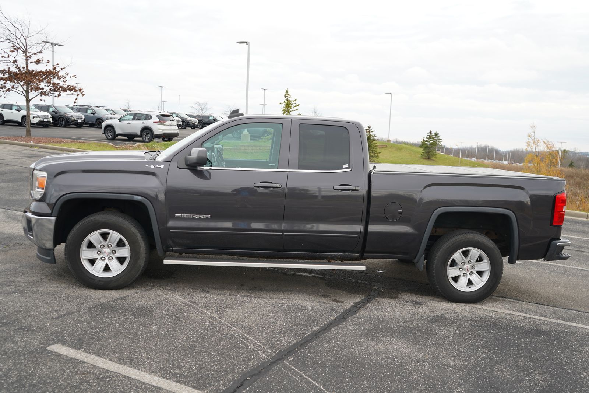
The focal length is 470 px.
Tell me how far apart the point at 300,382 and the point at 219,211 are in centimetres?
215

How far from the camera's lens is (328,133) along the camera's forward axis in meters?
5.20

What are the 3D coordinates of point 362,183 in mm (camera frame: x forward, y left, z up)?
(4992, -725, 141)

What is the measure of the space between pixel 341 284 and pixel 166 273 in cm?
212

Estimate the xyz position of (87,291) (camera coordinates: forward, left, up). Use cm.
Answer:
(492, 216, -99)

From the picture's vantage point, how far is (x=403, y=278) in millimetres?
6133

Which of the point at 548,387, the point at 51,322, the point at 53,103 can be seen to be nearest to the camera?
the point at 548,387

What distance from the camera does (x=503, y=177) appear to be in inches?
201

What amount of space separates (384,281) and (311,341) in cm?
221

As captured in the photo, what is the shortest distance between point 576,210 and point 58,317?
14686mm

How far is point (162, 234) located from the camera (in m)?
4.96

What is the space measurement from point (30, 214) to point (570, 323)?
5.73 m

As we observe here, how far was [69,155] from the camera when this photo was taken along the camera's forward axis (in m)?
5.39

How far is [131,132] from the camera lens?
26.2 m

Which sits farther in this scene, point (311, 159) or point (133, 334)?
point (311, 159)

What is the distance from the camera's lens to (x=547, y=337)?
436 cm

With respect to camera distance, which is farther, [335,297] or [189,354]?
[335,297]

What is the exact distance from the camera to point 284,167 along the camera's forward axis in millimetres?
5016

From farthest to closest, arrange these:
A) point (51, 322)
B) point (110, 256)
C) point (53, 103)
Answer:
point (53, 103) → point (110, 256) → point (51, 322)

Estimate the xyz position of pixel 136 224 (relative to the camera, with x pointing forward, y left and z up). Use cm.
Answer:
(499, 168, -30)

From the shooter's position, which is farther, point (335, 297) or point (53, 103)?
point (53, 103)

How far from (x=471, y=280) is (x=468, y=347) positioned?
1273 millimetres

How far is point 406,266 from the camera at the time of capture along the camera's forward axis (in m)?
6.73
